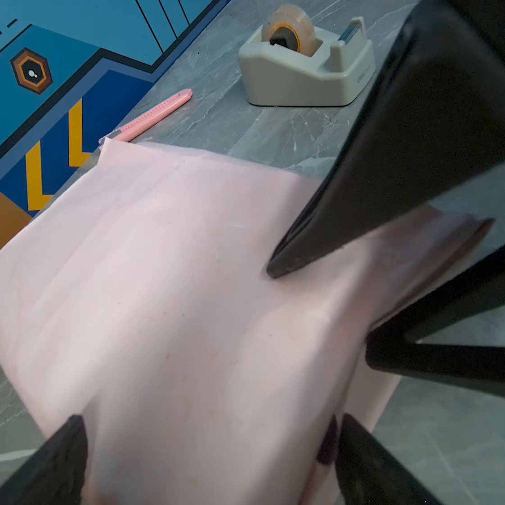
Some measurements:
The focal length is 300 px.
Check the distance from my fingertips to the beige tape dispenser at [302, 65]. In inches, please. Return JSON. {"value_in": 10.9}
